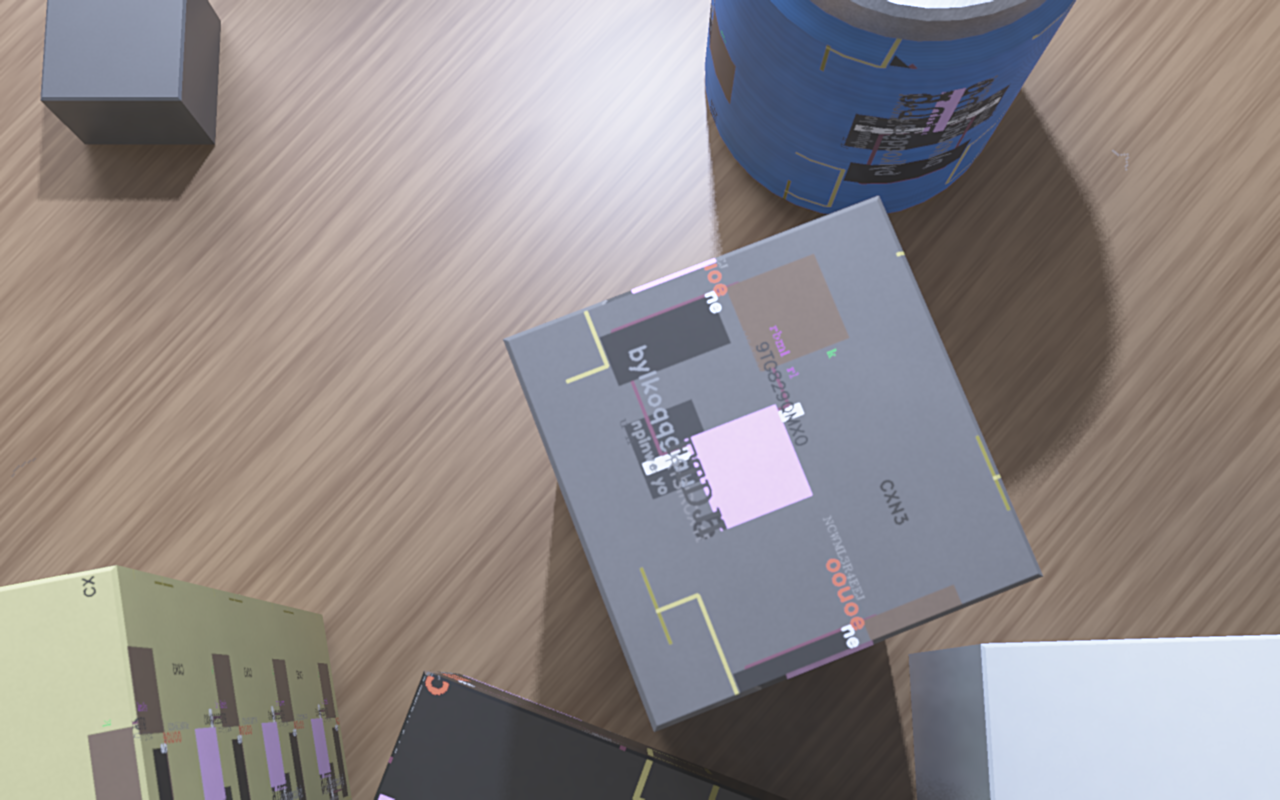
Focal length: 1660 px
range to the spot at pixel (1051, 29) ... 37.0 cm.
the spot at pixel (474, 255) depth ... 47.7 cm.
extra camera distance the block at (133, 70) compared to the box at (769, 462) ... 16.9 cm.
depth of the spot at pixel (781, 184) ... 46.3 cm.
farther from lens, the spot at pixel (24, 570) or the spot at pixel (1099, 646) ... The spot at pixel (24, 570).
